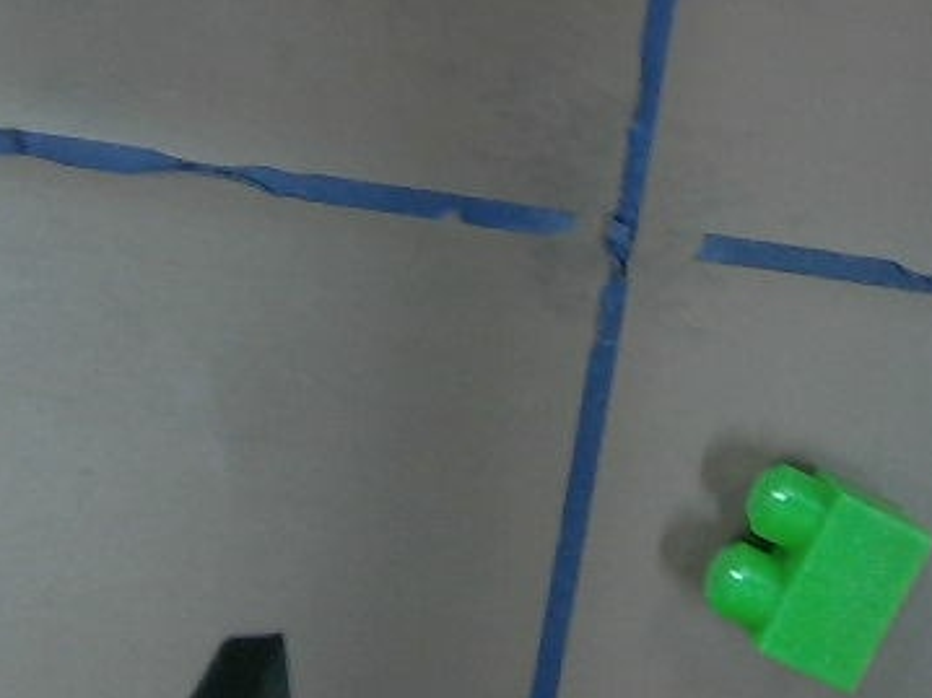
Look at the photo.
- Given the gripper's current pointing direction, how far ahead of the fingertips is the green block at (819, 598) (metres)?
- About 0.243 m
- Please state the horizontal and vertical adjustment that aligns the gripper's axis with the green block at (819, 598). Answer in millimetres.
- Right by 75 mm; down by 98 mm
